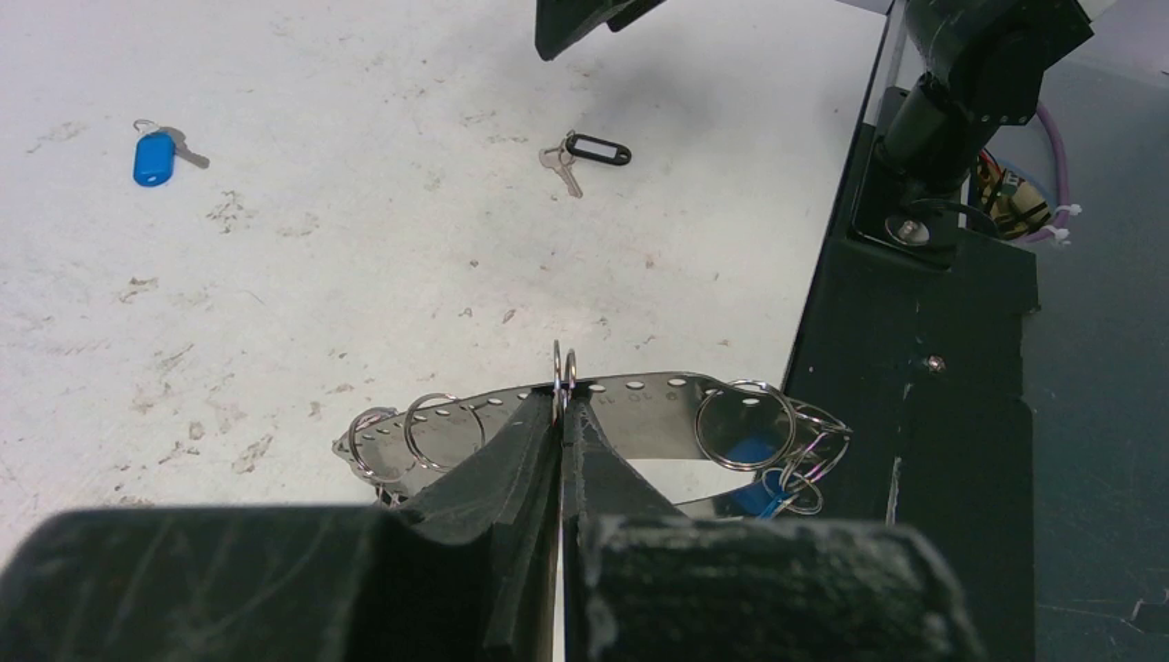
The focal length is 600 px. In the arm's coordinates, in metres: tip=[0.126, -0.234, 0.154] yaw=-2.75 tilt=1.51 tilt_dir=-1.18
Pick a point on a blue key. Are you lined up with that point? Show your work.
Blue key: at (156, 144)
Where the gripper would land if lowered vertically: (537, 566)
Offset right in the image: about -0.269 m
Offset up in the image: about 0.256 m
Image right, in the arm's axes = (cos(yaw), sin(yaw)) = (cos(-2.75), sin(-2.75)) = (-0.924, -0.382)
Image up, in the arm's axes = (-sin(yaw), cos(yaw)) = (0.382, -0.924)
Move = offset right * image right + offset up * image up = -0.269 * (-0.924, -0.382) + 0.256 * (0.382, -0.924) = (0.346, -0.134) m
Target = tip + move = (0.126, -0.234) + (0.346, -0.134) = (0.472, -0.368) m
Distance to move = sqrt(0.346^2 + (-0.134)^2) = 0.371 m
Lined up (within 0.02 m)? 0.371 >= 0.02, so no
